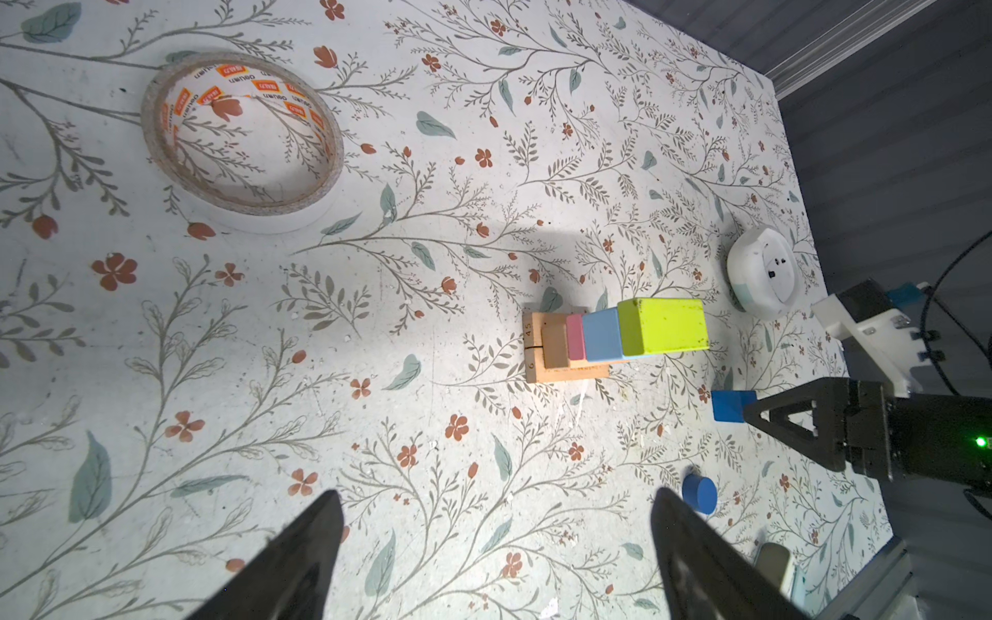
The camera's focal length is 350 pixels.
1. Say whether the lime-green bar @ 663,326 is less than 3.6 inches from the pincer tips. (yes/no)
No.
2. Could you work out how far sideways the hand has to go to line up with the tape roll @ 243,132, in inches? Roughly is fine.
Left by 6 inches.
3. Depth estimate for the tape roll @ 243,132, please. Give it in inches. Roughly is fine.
8 inches.
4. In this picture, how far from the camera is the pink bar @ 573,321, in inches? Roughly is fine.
9 inches.
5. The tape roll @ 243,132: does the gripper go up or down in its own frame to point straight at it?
Up.
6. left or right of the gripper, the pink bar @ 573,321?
Right.
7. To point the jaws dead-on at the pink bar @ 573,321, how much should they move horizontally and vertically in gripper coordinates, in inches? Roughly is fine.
Right by 2 inches; down by 1 inch.
